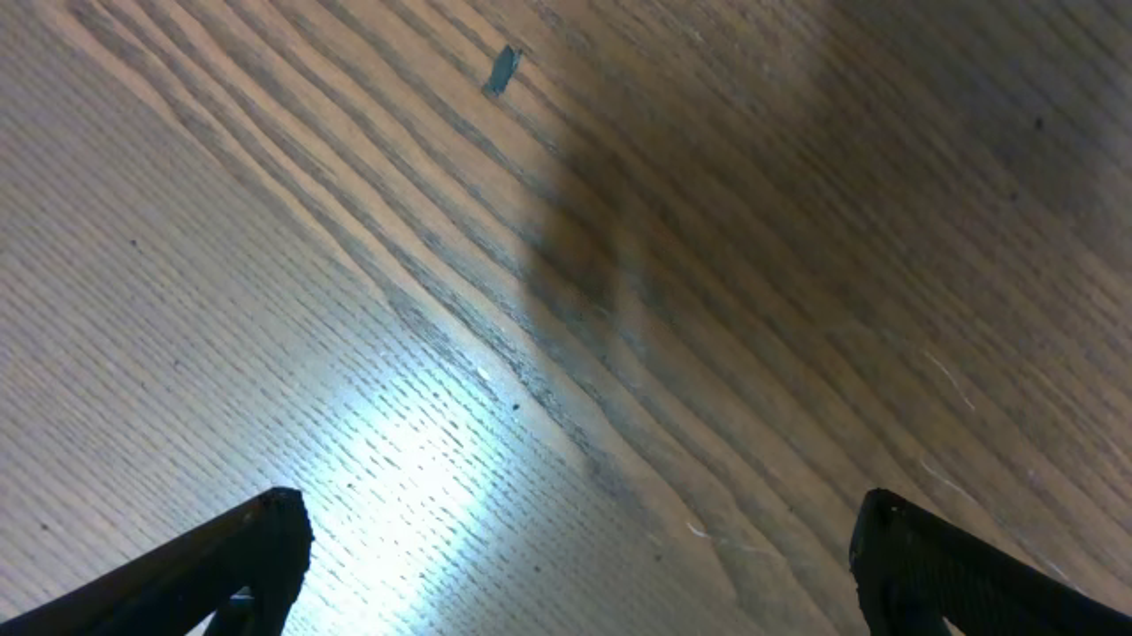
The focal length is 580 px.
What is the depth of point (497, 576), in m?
0.185
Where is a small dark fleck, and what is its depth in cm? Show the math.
Pixel: (508, 59)
Endpoints: (490, 95), (513, 48)
Apparent size = sqrt((513 - 490)^2 + (95 - 48)^2) = 52 px
Real size: about 1.5 cm
Distance from the camera = focal length * real size / apparent size = 580 * 1.5 / 52 = 16.7 cm
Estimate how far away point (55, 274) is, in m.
0.178
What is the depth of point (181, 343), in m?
0.180
